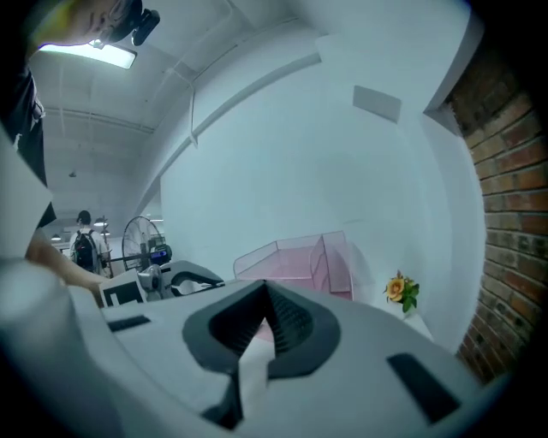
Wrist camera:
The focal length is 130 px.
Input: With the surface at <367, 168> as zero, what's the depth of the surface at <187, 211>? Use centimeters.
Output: 62.9 cm
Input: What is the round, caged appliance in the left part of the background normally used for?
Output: Moving air to cool people
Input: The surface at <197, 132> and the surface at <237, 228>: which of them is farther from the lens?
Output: the surface at <197, 132>
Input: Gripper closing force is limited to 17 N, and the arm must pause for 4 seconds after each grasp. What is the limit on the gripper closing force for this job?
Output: 17 N
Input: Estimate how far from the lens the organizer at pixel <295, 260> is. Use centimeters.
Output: 57.3 cm
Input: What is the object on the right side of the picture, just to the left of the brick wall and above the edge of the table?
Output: A yellow-orange flower with green leaves
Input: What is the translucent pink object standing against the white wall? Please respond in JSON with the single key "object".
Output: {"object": "plastic organizer"}
